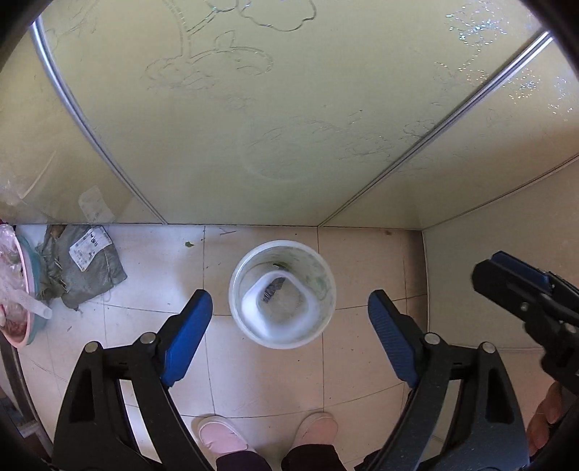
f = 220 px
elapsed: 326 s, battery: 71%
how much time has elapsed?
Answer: 326 s
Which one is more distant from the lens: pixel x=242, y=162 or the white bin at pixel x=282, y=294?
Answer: The white bin at pixel x=282, y=294
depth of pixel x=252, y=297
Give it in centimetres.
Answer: 36.5 cm
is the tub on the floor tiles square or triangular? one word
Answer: Round
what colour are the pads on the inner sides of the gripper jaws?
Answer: Blue
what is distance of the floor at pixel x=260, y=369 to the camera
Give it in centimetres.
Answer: 44.1 cm
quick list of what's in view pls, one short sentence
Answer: A round tub with a brush in it, a bag with a label, a container at the left edge, a tiled floor, someone's feet and black gripper jaws.
